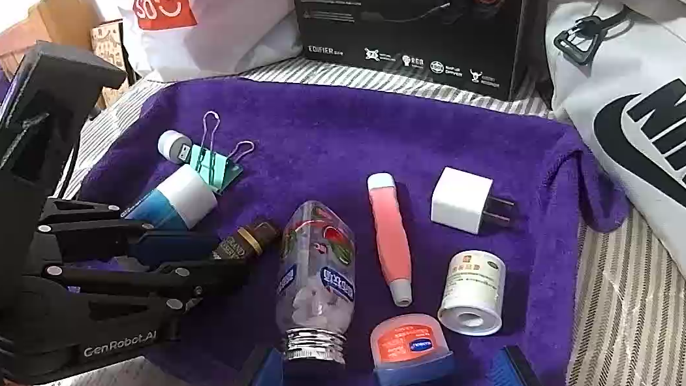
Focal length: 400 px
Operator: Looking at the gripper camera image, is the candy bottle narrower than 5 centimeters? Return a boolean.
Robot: true
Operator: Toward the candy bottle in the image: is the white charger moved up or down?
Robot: down
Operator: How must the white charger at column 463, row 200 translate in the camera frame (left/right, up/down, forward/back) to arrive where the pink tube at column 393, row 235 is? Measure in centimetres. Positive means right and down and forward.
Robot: [-4, +2, +0]
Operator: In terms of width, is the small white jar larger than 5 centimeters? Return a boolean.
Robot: false
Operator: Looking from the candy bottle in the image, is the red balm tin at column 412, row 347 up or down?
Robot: down
